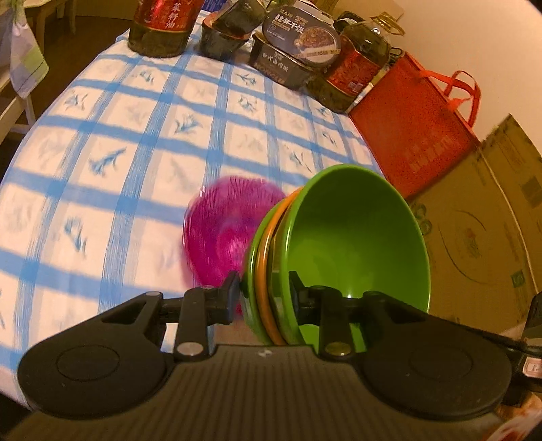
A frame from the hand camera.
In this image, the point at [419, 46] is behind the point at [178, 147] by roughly 79.6 centimeters.
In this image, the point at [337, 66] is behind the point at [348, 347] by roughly 53.3 centimeters.
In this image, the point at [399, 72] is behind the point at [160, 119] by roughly 15.6 centimeters.
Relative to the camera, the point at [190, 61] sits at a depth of 51.1 centimeters.
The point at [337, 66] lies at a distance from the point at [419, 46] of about 125.1 centimeters.
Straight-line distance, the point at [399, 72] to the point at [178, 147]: 60.8 centimeters.
